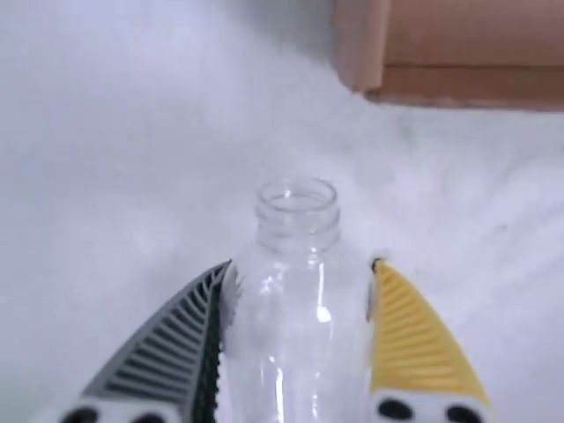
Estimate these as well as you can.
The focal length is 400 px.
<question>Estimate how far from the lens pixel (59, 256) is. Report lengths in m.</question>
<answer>0.157 meters</answer>
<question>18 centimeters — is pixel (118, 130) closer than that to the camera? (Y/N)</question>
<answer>Y</answer>
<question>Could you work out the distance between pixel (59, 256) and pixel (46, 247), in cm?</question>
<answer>0.6 centimeters</answer>
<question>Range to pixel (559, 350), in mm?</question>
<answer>183 millimeters</answer>
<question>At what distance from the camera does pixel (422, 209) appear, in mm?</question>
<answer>148 millimeters</answer>
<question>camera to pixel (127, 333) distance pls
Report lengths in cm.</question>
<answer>17.7 centimeters</answer>
